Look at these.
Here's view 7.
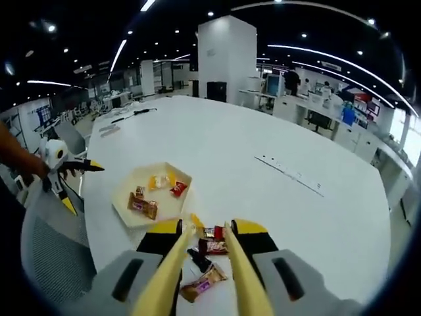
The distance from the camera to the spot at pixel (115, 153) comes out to 0.515 m.
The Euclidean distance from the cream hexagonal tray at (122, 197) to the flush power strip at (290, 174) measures 0.510 m.
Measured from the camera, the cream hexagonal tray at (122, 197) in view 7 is 0.308 m away.
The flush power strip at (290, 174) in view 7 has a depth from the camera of 0.398 m.
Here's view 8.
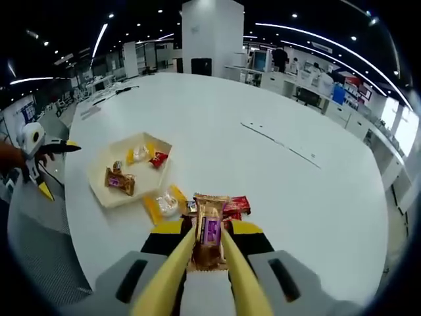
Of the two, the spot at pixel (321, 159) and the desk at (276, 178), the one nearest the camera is the desk at (276, 178).
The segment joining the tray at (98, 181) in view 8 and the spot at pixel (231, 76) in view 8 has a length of 3.272 m.
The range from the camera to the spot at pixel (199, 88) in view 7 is 3.211 m.
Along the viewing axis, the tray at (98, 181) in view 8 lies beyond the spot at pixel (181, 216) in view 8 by 0.033 m.
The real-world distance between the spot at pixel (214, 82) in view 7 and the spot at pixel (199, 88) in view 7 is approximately 0.784 m.
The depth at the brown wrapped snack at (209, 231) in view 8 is 0.101 m.
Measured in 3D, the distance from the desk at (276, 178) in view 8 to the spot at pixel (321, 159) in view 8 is 0.209 m.
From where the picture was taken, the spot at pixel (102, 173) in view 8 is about 0.269 m away.
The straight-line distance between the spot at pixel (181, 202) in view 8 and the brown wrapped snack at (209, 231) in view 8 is 0.135 m.
